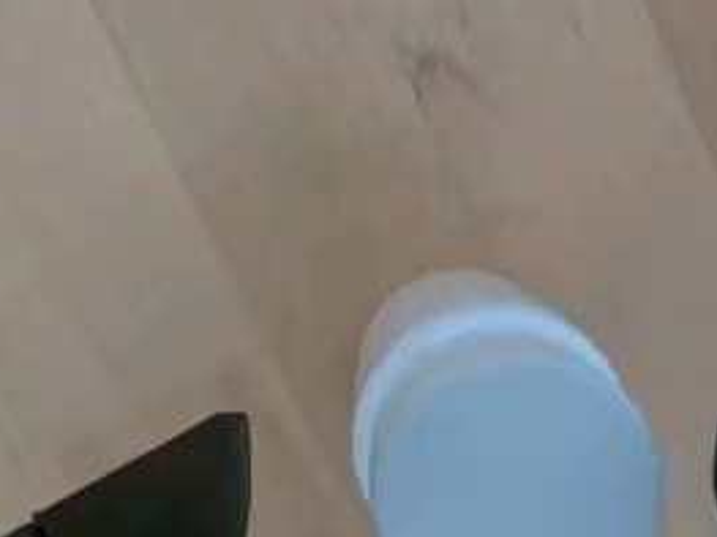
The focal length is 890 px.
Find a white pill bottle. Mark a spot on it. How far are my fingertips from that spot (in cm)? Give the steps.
Where the fingertips would meet: at (479, 447), depth: about 10.9 cm
White pill bottle: at (505, 456), depth: about 10.1 cm
Forward = object depth - fingertip depth = 10.1 - 10.9 = -0.8 cm
Right of the fingertips: about 0.2 cm
Down from the fingertips: about 0.0 cm
Total distance = sqrt(forward^2 + right^2 + down^2) = sqrt((-0.8)^2 + 0.2^2 + 0.0^2) = 0.8 cm
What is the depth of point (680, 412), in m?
0.176
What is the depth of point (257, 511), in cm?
17.5
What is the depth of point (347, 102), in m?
0.166
